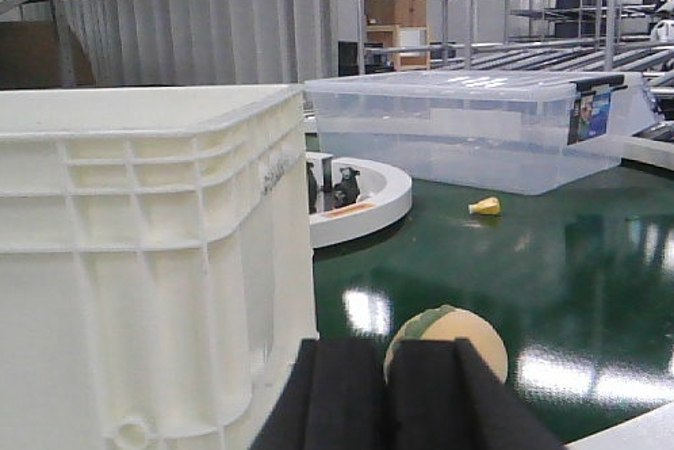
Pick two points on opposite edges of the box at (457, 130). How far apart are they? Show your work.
Real size: about 63.1 cm
Opposite edges: (319, 128), (630, 134)
Apparent size = sqrt((630 - 319)^2 + (134 - 128)^2) = 311 px
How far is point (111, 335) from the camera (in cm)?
32.0
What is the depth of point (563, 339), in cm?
58.4
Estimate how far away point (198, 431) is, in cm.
33.2
